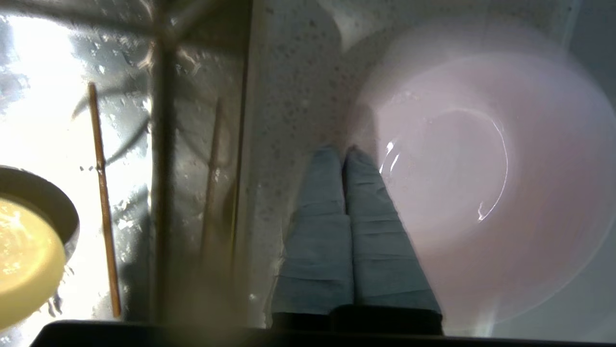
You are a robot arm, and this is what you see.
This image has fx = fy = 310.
[request] Give me the range from the camera to the yellow-green bowl at (24, 255).
[reply] 273 mm, roughly.
[request] Give me the range from the camera to the point at (57, 101).
[reply] 277 mm, roughly.
[request] Give me the range from the camera to the point at (61, 304).
[reply] 296 mm, roughly.
[request] Give me the range from the camera to the point at (47, 71).
[reply] 270 mm, roughly.
[request] Give me the range from the camera to the point at (3, 251).
[reply] 265 mm, roughly.
